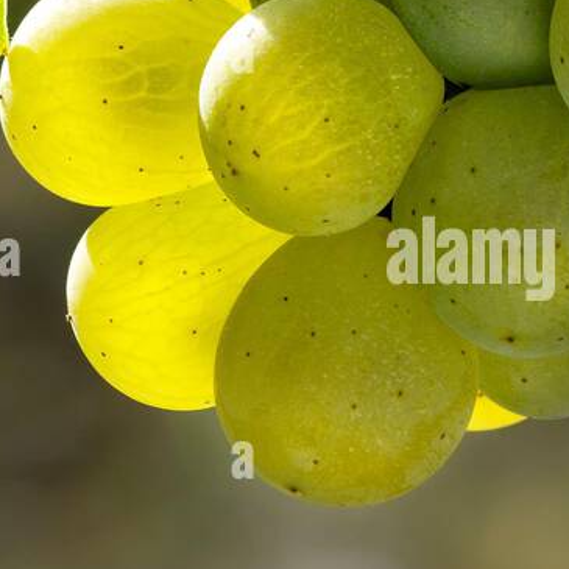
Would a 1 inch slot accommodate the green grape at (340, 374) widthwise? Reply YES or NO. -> YES
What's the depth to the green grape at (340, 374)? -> 15.3 centimetres
